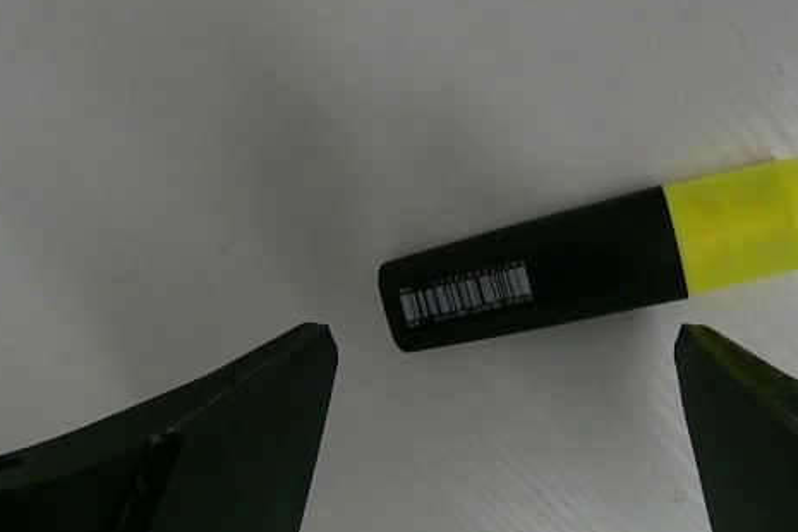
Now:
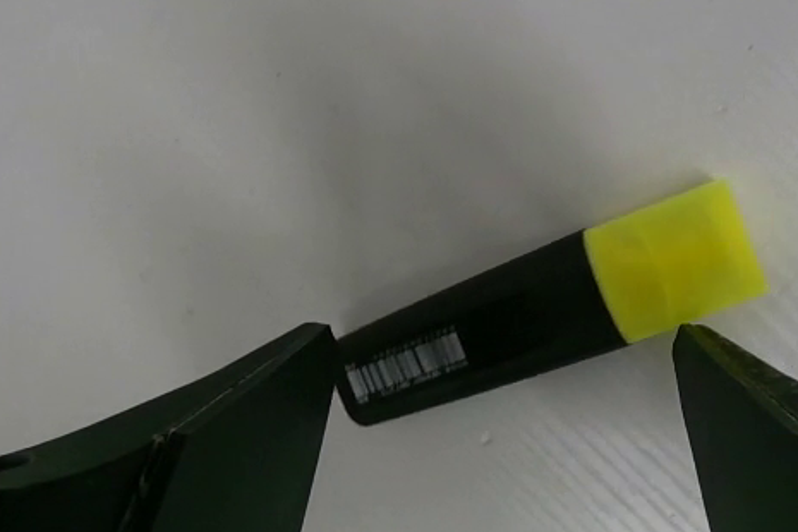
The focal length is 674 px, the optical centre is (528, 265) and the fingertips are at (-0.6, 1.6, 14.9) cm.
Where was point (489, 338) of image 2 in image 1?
[558, 277]
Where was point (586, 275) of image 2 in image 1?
[665, 229]
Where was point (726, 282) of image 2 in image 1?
[793, 251]
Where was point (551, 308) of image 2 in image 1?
[625, 254]
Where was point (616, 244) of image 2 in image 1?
[697, 204]
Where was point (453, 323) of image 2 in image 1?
[523, 258]
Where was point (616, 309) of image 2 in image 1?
[689, 264]
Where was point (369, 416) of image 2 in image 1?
[416, 342]
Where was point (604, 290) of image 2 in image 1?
[681, 245]
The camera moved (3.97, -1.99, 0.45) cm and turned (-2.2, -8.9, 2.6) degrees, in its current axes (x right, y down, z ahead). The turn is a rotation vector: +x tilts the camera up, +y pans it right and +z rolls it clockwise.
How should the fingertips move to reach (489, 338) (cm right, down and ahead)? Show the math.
In image 1: (558, 277)
Lens distortion: small
Without the rotation = (558, 277) rotated by (2.2, 8.9, -2.6) degrees = (664, 247)
Parallax in x = 664 − 489 = 175 px
Pixels from centre = 664 − 528 = 136 px
Depth = (focal length × move right − pixels from centre × move ahead) ÷ parallax = (674 × 3.97 − 136 × 0.45) ÷ 175 = (2675.78 − 61.2) ÷ 175 = 2614.58 ÷ 175 = 14.9 cm
Right of the camera = (x − centre x) × depth ÷ focal length = (489 − 528) × 14.9 ÷ 674 = -0.9 cm
Down from the camera = (y − centre y) × depth ÷ focal length = (338 − 265) × 14.9 ÷ 674 = 1.6 cm
Offset = (right, down, depth) − fingertips = (-0.9, 1.6, 14.9) − (-0.6, 1.6, 14.9) = (-0.3, 0.0, 0.0) cm
Between the fingers? yes
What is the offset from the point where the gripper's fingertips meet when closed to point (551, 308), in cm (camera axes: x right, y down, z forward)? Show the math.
In image 1: (625, 254)
Lens distortion: small
Without the rotation = (625, 254) rotated by (2.2, 8.9, -2.6) degrees = (734, 220)
Parallax in x = 734 − 551 = 183 px
Pixels from centre = 734 − 528 = 206 px
Depth = (focal length × move right − pixels from centre × move ahead) ÷ parallax = (674 × 3.97 − 206 × 0.45) ÷ 183 = (2675.78 − 92.7) ÷ 183 = 2583.08 ÷ 183 = 14.1 cm
Right of the camera = (x − centre x) × depth ÷ focal length = (551 − 528) × 14.1 ÷ 674 = 0.5 cm
Down from the camera = (y − centre y) × depth ÷ focal length = (308 − 265) × 14.1 ÷ 674 = 0.9 cm
Offset = (right, down, depth) − fingertips = (0.5, 0.9, 14.1) − (-0.6, 1.6, 14.9) = (1.1, -0.7, -0.8) cm
Between the fingers? maybe
